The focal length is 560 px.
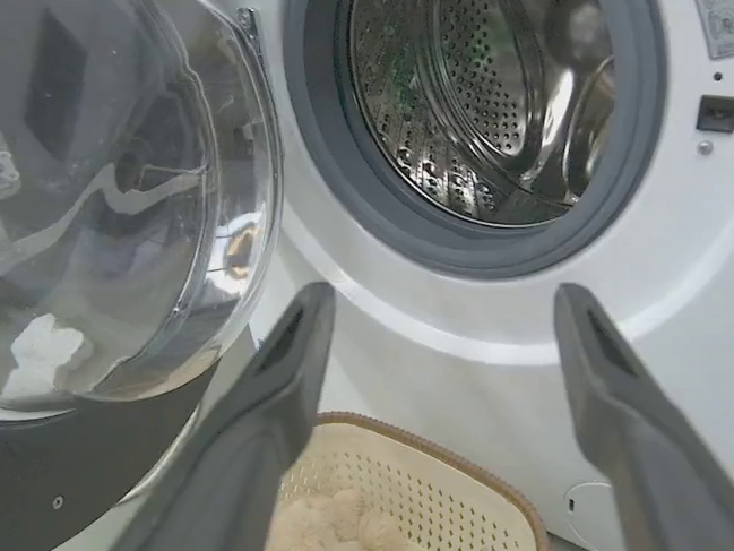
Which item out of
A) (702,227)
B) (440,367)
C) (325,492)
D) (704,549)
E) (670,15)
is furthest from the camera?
(325,492)

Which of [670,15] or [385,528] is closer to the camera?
[670,15]

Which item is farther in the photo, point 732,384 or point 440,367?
point 440,367

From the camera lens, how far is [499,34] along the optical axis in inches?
28.59

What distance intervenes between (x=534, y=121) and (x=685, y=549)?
78.1cm

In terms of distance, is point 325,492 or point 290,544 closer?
point 290,544

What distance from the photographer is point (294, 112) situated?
1.768ft

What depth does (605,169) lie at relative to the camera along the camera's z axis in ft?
1.215

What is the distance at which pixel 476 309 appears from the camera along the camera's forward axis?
0.511 metres

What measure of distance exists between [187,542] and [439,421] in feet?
1.818

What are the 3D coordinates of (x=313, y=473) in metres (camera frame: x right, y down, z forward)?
(-0.056, 0.213, 0.610)

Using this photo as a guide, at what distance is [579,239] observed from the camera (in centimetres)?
41.1

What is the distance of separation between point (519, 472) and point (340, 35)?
1.534 feet

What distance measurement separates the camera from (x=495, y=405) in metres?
0.527

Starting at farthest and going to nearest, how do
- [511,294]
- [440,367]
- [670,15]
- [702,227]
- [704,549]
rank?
1. [440,367]
2. [511,294]
3. [702,227]
4. [670,15]
5. [704,549]

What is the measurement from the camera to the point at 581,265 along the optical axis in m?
0.421

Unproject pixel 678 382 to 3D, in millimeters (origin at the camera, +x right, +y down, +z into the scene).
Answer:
(233, 81, 392)

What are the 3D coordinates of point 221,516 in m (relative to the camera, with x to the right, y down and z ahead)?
(-0.017, 0.029, 0.069)

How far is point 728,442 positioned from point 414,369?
0.294 metres

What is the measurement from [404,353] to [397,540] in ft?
0.619

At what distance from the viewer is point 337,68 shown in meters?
0.551

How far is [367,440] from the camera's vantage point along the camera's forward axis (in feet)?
1.936

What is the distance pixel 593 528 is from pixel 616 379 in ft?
1.769
